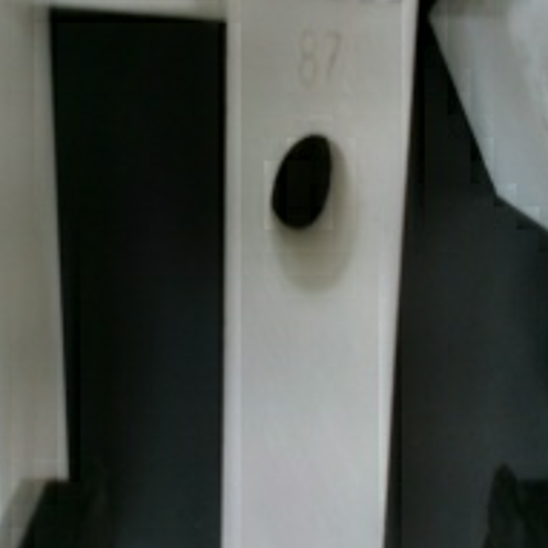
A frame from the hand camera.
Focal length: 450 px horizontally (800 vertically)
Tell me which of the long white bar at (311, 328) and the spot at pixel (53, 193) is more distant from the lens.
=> The spot at pixel (53, 193), by depth.
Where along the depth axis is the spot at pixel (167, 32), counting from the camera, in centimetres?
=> Roughly 10.0 cm.
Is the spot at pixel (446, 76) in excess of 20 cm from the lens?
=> No
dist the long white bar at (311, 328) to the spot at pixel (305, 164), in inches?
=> Approximately 1.3 in.
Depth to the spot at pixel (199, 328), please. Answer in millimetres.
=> 110 mm.
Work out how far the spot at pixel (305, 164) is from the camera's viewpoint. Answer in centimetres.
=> Somewhere near 10.4 cm.
